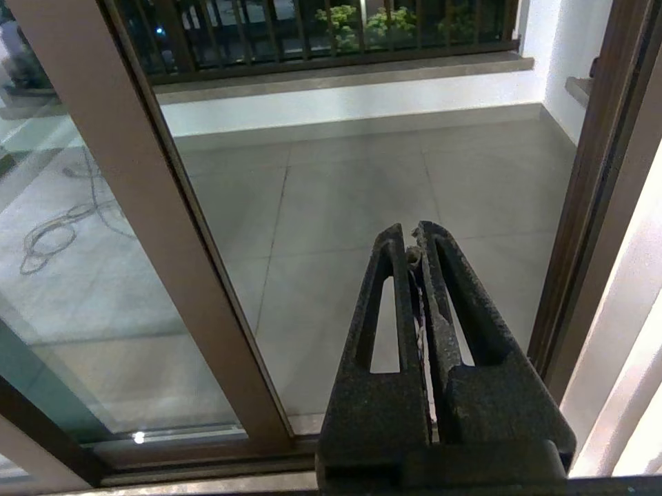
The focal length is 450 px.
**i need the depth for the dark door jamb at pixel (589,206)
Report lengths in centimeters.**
54.2 cm

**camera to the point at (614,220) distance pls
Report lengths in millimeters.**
515 mm

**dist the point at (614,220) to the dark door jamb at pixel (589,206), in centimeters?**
3.7 cm

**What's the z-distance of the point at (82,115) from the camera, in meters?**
0.495 m

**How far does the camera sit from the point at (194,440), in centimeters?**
105.5 cm

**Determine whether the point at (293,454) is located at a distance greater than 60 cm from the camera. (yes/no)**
yes

